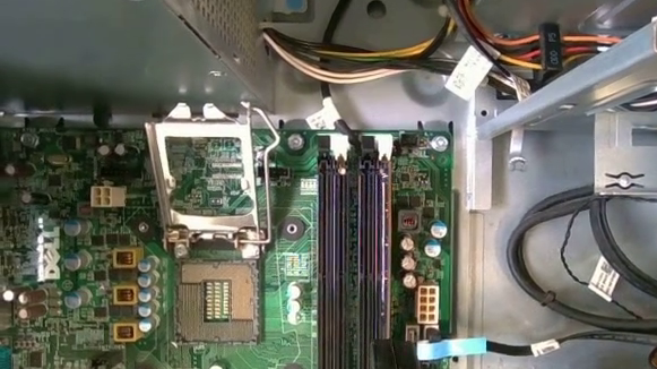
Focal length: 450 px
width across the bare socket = 1.6 in.
